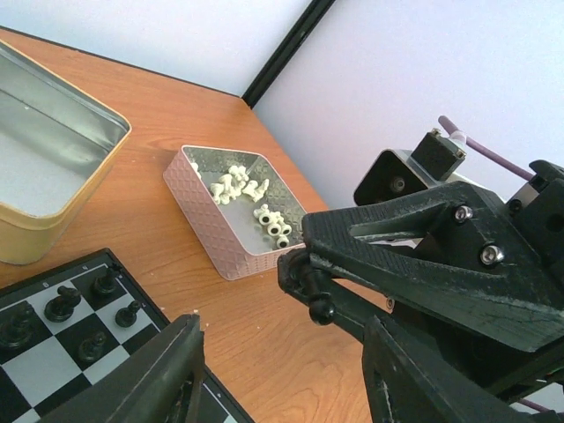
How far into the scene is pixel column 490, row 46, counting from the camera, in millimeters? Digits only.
602

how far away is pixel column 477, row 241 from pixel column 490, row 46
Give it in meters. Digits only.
0.647

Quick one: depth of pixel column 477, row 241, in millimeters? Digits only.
118

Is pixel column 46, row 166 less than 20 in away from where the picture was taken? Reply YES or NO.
YES.

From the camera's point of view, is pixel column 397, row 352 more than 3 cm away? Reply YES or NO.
YES.

